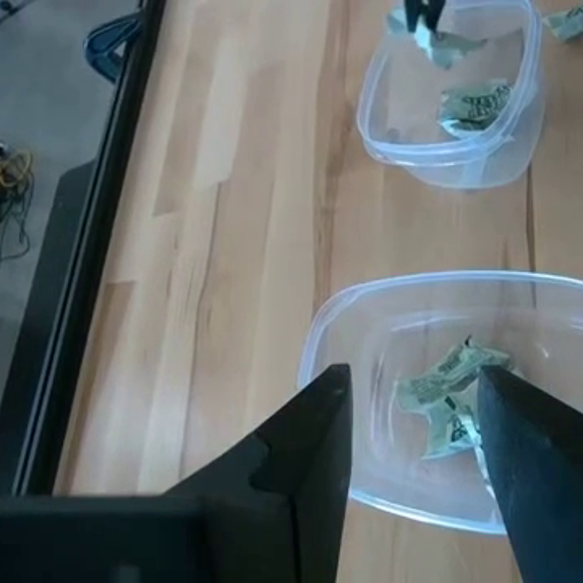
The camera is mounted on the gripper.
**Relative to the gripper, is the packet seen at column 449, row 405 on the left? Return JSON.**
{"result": false}

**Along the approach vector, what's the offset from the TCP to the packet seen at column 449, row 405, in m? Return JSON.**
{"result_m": 0.106}

